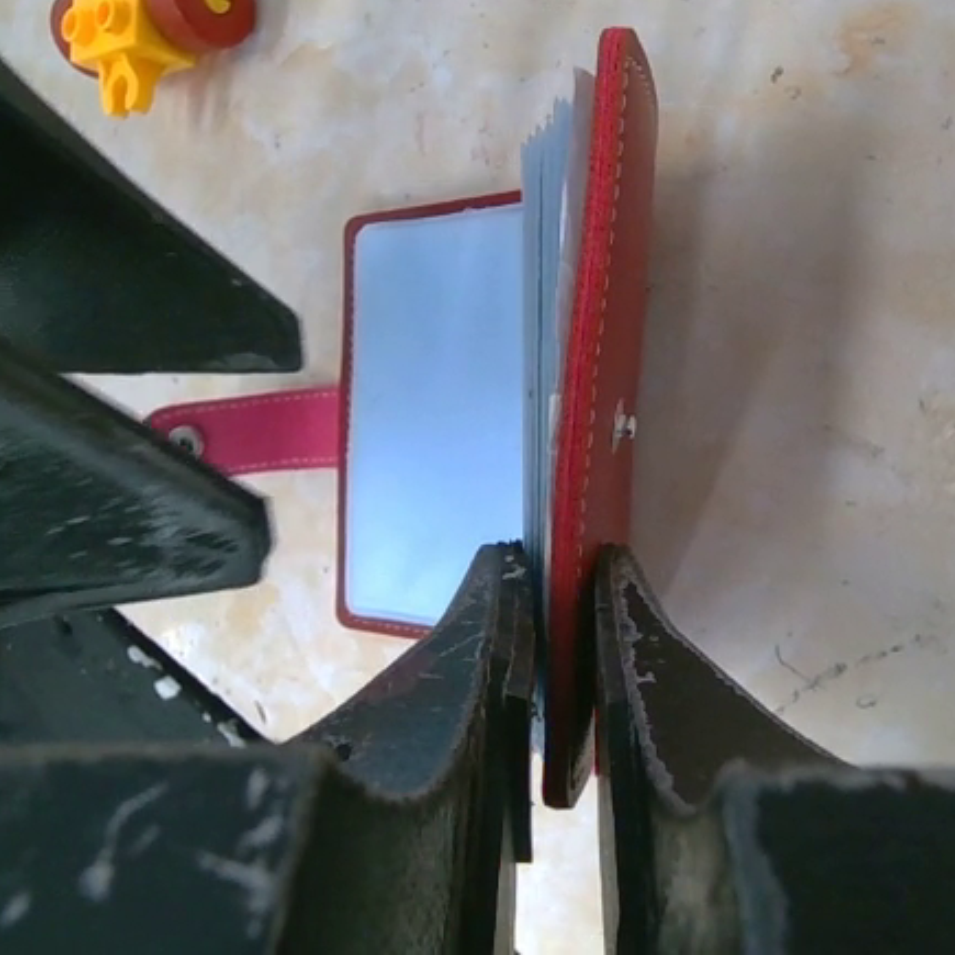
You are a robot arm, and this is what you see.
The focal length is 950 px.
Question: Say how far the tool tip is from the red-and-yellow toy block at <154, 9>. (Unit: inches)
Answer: Close to 8.1 inches.

